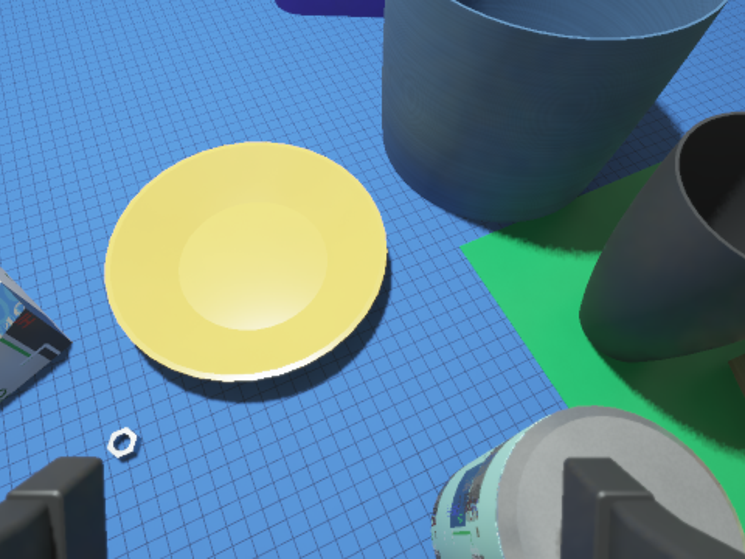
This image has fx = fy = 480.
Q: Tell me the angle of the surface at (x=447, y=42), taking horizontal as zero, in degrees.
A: 90°
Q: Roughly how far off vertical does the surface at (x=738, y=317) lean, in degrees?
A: 3°
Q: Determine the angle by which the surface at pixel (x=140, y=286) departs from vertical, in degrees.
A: 58°
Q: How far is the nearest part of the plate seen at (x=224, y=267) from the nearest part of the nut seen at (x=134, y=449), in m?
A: 0.037 meters
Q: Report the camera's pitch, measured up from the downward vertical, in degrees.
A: 28°
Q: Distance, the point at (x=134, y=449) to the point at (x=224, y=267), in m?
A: 0.111 meters
